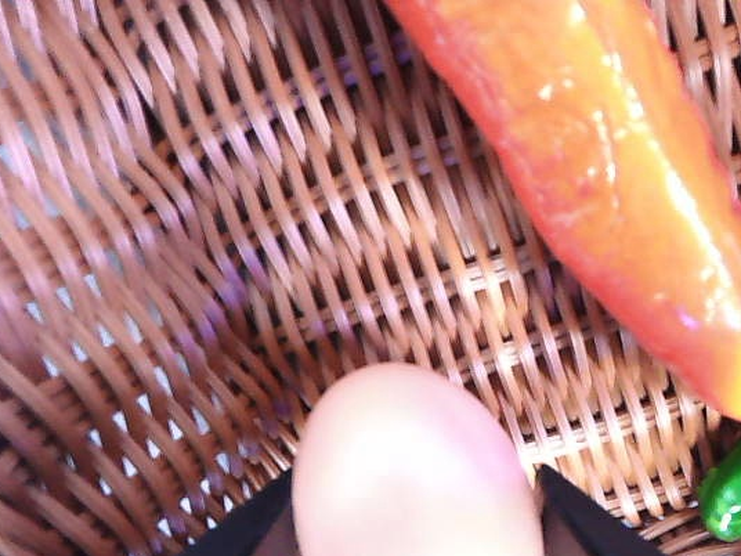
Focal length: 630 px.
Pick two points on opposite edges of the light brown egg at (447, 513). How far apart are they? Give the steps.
Actual span ≈ 4.1 cm
Endpoints: (295, 513), (537, 513)
Span in the image = 537 - 295 = 242 px
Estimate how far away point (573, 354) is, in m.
0.135
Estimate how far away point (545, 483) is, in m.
0.117
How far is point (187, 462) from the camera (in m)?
0.117
